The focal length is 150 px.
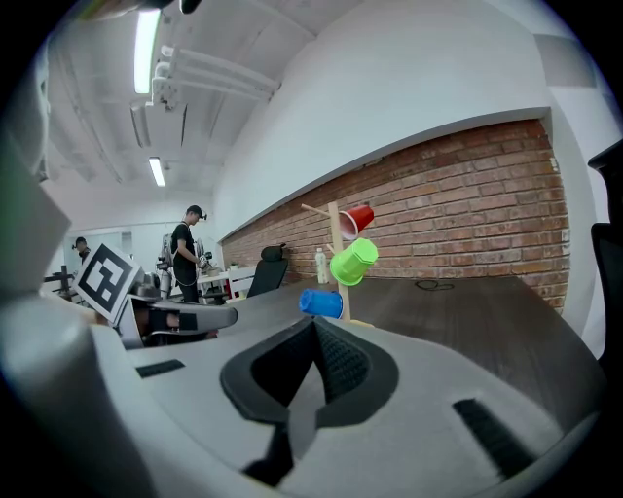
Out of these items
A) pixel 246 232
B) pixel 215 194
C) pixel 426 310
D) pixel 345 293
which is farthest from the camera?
pixel 215 194

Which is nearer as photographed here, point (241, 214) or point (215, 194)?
point (241, 214)

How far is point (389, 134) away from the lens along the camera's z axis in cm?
56.0

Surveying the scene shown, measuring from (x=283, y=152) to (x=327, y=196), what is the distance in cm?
61.3

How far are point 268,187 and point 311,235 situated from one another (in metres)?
0.704

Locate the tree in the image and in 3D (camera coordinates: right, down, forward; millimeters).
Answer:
[335,227], at (52, -39, 327)

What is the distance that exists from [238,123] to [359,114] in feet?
7.782

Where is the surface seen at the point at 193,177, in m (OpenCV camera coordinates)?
(-3.253, -1.831, 3.148)

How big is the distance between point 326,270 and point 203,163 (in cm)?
383.9

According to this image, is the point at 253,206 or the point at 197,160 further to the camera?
the point at 197,160

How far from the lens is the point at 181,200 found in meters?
3.518

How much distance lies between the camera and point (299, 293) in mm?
774

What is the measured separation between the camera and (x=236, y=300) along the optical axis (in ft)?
4.607

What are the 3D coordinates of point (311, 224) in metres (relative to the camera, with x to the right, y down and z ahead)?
(-0.004, -0.168, 1.199)

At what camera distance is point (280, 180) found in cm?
123.5

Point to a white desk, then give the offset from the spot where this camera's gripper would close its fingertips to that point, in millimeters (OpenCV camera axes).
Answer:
(211, 278), offset (-1287, 387, 1539)

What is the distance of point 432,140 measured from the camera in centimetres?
51.6

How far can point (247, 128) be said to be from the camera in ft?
5.939

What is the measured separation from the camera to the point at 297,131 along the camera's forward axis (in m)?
1.022
